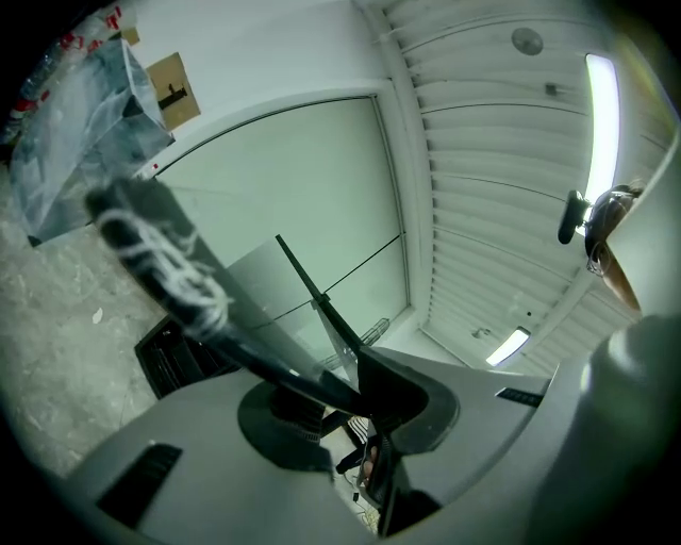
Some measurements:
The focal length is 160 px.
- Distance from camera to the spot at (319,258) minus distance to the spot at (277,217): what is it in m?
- 0.39 meters
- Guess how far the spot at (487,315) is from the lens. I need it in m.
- 2.05 meters
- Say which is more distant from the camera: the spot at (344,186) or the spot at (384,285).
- the spot at (384,285)
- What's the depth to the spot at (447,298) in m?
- 2.75 meters
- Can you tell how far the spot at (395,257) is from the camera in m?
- 2.42 meters
